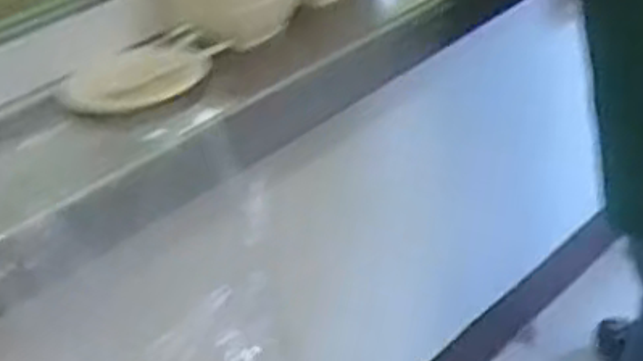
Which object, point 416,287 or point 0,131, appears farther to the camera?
point 416,287

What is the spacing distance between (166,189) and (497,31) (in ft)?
2.916

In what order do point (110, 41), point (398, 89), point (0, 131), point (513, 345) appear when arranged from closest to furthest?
point (0, 131), point (110, 41), point (398, 89), point (513, 345)

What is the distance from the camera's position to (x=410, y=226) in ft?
5.482

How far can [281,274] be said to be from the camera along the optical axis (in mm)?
1007

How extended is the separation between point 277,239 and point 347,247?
55.2cm

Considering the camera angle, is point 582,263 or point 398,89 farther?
point 582,263

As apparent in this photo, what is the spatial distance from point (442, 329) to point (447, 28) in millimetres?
720

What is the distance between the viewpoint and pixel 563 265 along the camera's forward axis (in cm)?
194.8

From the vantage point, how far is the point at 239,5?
1.085 metres

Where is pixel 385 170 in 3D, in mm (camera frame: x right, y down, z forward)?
(106, -17, 1589)

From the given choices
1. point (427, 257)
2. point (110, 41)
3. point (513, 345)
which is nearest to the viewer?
point (110, 41)

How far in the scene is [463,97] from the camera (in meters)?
1.657

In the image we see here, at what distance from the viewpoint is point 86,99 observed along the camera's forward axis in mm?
1018

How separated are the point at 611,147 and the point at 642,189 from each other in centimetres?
7.5

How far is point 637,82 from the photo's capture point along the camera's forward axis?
4.337 ft

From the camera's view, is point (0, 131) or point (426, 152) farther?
point (426, 152)

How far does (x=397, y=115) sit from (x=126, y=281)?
75.3 centimetres

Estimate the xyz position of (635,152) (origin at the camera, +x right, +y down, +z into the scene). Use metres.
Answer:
(0.447, -0.040, 1.374)

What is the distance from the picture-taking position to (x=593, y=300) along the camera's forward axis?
1955 millimetres

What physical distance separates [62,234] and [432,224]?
961 millimetres

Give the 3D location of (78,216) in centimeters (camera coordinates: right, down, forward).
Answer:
(-21.9, 3.3, 86.0)

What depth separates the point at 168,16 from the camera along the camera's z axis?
1.115 m
